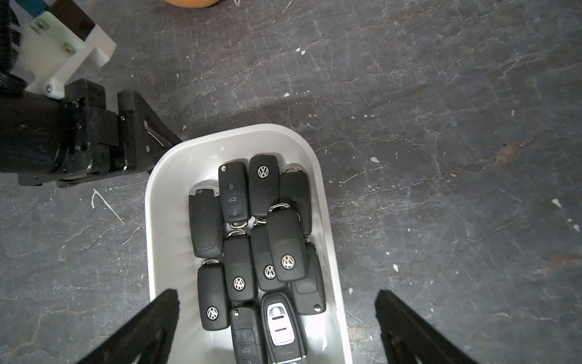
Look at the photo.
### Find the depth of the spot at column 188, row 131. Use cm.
26.4 centimetres.

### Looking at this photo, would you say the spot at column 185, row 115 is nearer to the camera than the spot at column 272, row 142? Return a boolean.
False

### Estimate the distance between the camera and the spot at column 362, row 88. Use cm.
22.9 centimetres.

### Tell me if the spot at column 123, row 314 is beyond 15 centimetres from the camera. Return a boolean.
True

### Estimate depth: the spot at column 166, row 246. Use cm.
20.3 centimetres.

